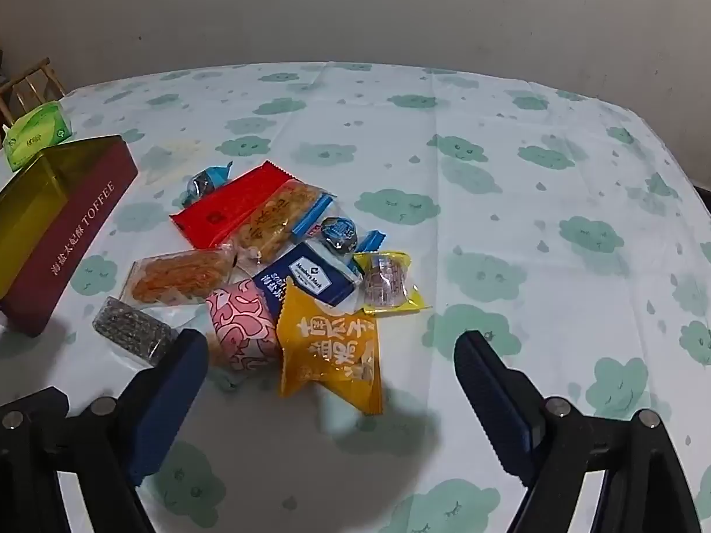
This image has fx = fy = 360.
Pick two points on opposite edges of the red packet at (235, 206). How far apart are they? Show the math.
Physical size ~ 10.7 cm
Edge pixels: (185, 236), (289, 174)
Apparent size = sqrt((289 - 185)**2 + (236 - 174)**2) = 121 px
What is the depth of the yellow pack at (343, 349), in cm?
19.6
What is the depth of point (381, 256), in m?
0.234
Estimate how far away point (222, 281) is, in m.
0.231
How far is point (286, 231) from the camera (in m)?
0.263
